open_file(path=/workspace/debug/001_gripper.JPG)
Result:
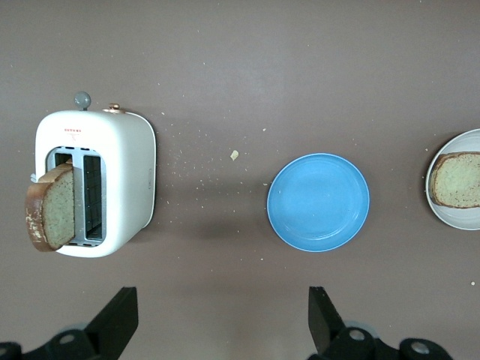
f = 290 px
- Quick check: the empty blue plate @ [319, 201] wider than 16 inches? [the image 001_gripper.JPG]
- no
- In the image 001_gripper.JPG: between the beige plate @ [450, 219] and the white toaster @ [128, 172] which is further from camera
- the beige plate
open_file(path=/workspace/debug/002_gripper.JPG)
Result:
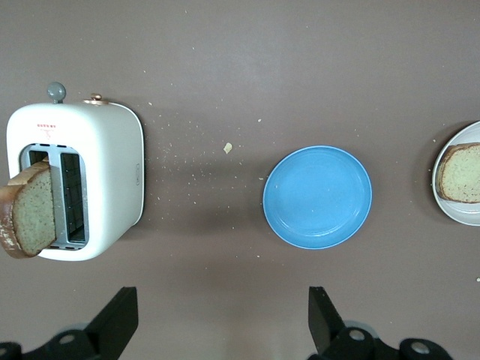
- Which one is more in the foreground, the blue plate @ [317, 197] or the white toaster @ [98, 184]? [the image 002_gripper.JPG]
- the white toaster
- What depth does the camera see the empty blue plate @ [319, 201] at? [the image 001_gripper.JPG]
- roughly 22.8 inches
